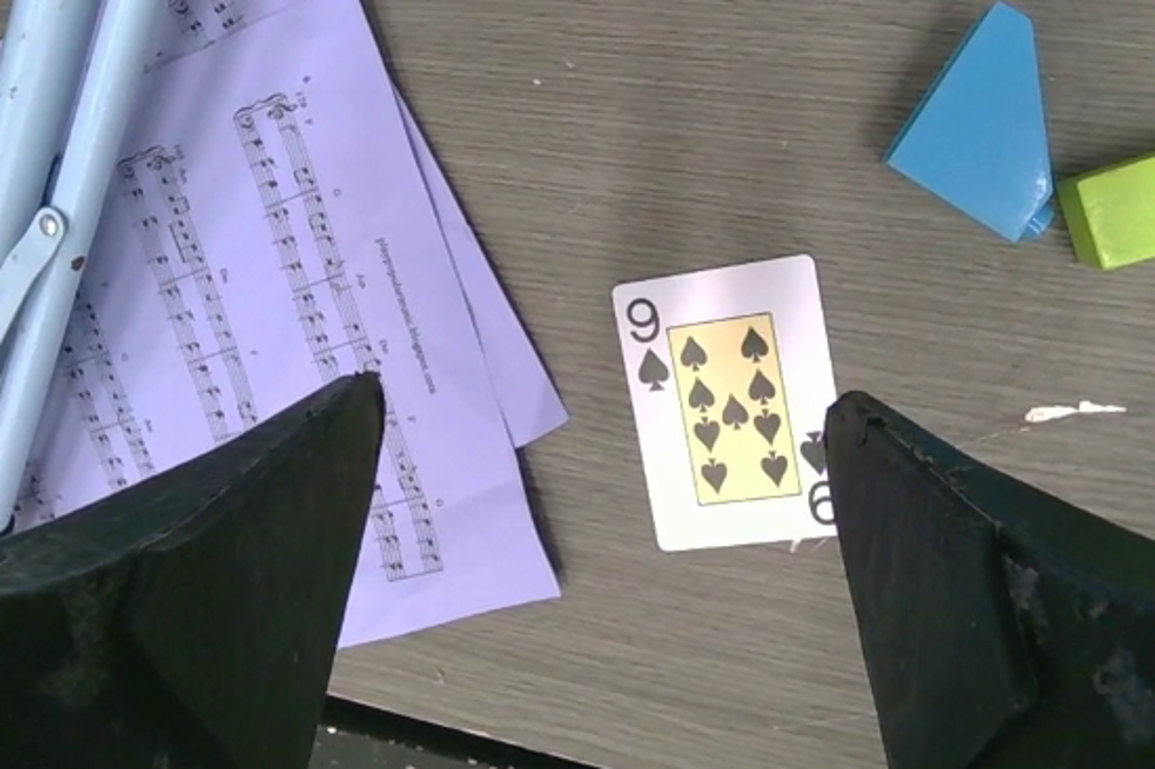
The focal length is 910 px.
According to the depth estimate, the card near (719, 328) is 0.28 m from the camera.
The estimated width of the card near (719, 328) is 0.06 m.
